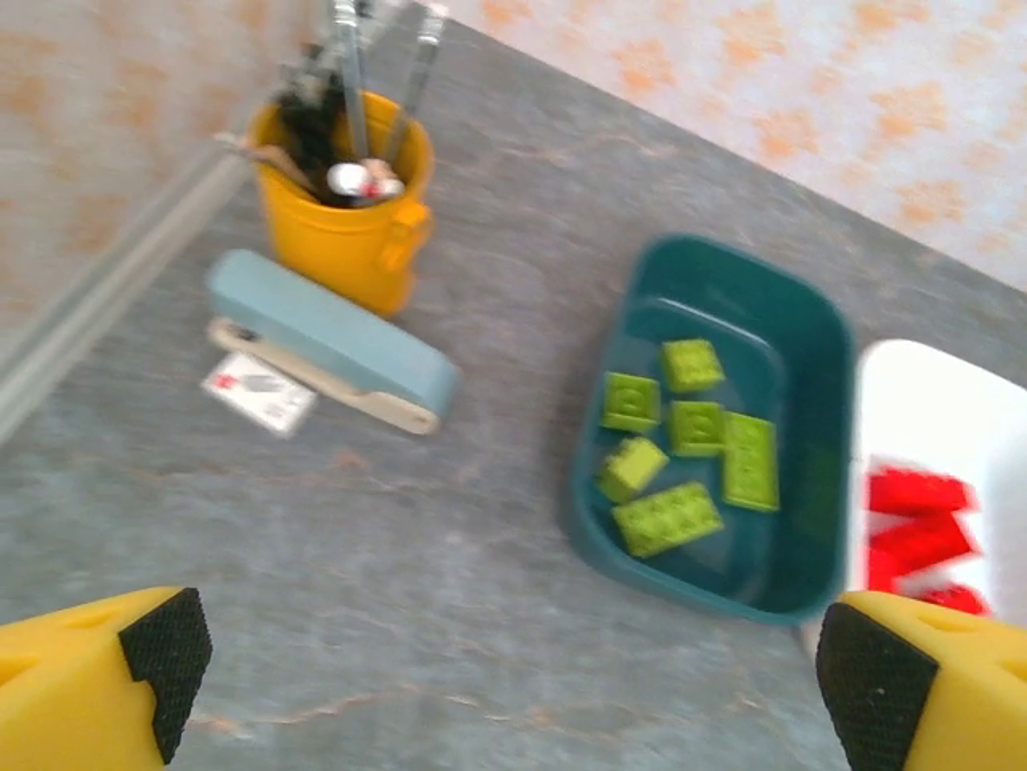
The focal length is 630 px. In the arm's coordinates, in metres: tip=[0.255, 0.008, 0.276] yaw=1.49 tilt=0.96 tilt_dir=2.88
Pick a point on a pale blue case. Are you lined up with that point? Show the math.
Pale blue case: at (329, 341)
Where the gripper would land if it went straight down: (395, 691)
Gap right in the image ≈ -0.053 m
Gap up in the image ≈ 0.173 m
Image right, in the arm's axes = (cos(yaw), sin(yaw)) = (cos(1.49), sin(1.49)) = (0.081, 0.997)
Image up, in the arm's axes = (-sin(yaw), cos(yaw)) = (-0.997, 0.081)
Move = gap right × image right + gap up × image up = -0.053 × (0.081, 0.997) + 0.173 × (-0.997, 0.081) = (-0.177, -0.039) m
Goal = tip + move = (0.255, 0.008) + (-0.177, -0.039) = (0.078, -0.031) m
Distance to move = √((-0.177)² + (-0.039)²) = 0.181 m
Lined up (within 0.02 m)? 0.181 ≥ 0.02, so no
